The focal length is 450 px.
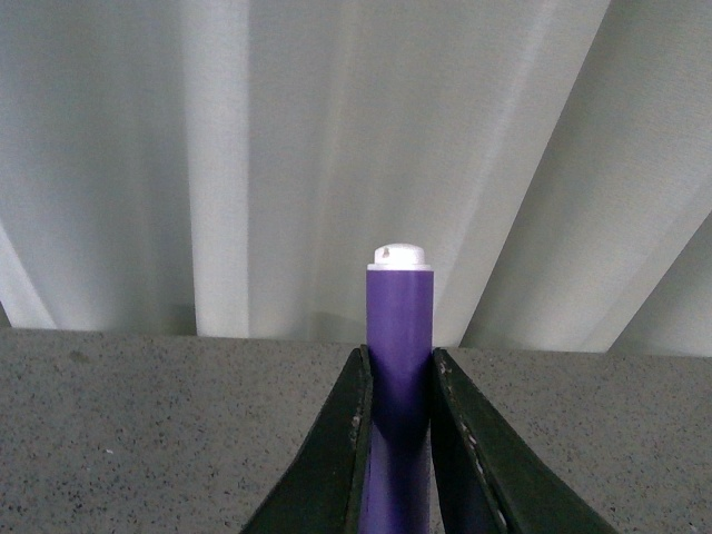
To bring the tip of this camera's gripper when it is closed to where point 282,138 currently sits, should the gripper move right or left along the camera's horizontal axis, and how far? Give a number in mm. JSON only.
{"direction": "left", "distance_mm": 54}

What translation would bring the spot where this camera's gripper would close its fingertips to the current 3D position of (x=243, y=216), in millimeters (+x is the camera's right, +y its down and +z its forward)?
(-83, -59, 190)

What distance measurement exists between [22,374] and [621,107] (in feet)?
1.490

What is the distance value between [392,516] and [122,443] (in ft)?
0.804

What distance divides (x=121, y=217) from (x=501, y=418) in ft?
1.035

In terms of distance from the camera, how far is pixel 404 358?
94 millimetres

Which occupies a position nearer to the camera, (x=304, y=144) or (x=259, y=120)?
(x=259, y=120)

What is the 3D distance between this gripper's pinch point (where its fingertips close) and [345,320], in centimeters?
32.0

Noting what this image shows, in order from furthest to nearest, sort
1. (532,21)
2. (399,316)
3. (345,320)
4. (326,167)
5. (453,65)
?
(345,320) > (326,167) > (453,65) > (532,21) > (399,316)

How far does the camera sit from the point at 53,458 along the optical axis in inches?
10.35

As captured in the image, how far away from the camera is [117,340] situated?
344 mm

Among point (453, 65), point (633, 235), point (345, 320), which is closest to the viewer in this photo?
point (453, 65)

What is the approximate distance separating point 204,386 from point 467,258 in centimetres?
22.1

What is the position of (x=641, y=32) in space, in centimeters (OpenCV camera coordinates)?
(18.1, -15.2, 27.8)

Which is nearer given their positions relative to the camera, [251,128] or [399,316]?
[399,316]

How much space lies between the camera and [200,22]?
0.227 metres

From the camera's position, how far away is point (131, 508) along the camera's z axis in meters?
0.247

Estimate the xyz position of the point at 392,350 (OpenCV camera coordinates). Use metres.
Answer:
(0.008, 0.016, 0.094)

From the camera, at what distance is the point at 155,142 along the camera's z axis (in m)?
0.297

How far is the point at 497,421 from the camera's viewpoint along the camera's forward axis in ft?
0.247

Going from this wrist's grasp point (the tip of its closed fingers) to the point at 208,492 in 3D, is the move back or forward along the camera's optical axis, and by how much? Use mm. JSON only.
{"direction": "forward", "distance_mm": 161}

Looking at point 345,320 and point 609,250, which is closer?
point 609,250

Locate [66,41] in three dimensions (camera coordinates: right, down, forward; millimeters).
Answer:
(-161, -129, 244)

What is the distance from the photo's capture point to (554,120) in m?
0.288

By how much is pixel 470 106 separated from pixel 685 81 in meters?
0.136

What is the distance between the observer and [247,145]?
26.1 cm

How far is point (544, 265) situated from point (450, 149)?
0.153 meters
